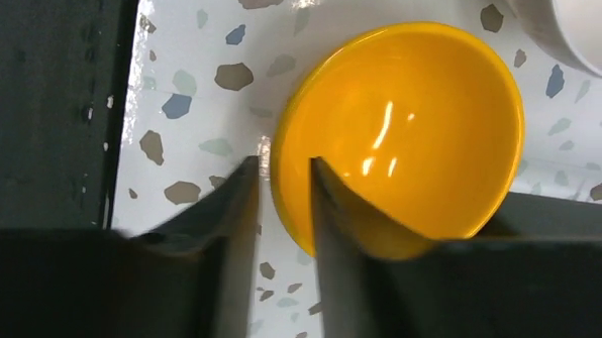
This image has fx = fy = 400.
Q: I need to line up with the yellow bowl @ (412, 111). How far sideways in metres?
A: 0.064 right
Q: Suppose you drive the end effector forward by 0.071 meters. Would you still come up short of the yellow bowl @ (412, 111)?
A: no
